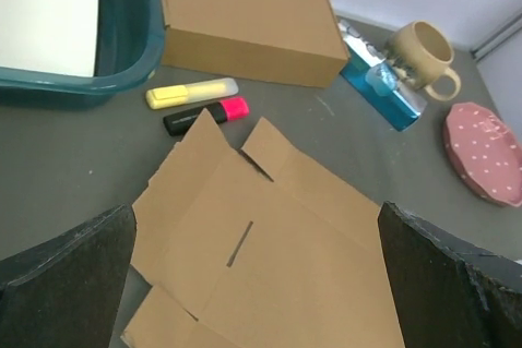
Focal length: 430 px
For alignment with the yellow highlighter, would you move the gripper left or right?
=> Left
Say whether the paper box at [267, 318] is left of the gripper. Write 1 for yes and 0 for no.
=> 0
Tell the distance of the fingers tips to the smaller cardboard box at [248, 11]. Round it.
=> 44 cm
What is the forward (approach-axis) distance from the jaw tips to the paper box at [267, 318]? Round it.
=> 7 cm
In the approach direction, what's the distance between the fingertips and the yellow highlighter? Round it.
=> 29 cm
